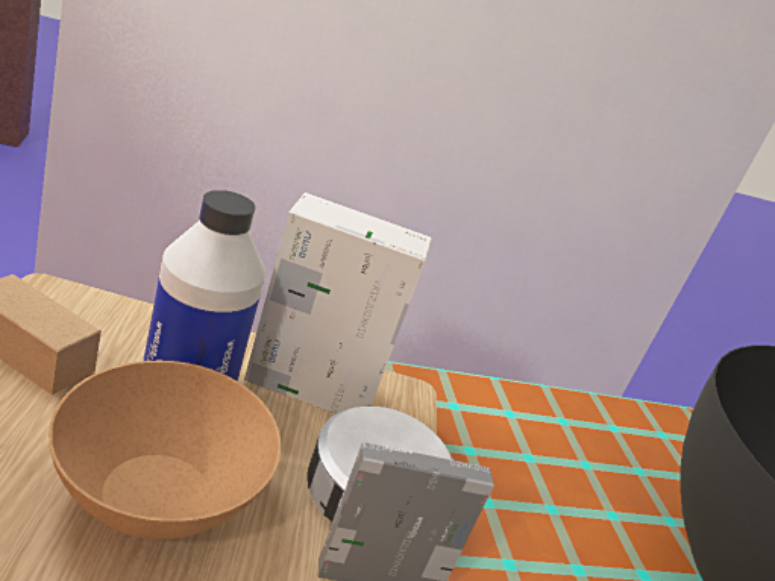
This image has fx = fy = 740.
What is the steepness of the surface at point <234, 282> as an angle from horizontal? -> 57 degrees.
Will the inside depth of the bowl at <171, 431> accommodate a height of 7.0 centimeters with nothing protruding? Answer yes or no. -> No.
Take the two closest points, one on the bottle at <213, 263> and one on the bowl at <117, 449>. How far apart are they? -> 0.6 centimeters.
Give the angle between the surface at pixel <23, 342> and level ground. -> 90 degrees.
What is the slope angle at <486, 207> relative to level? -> 90 degrees.
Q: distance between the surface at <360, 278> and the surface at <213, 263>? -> 9.2 centimeters.
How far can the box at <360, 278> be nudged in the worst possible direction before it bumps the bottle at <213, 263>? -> 0.9 centimeters.
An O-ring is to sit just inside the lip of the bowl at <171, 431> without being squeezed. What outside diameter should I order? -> 11.2 centimeters.
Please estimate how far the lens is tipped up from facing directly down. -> 62 degrees.
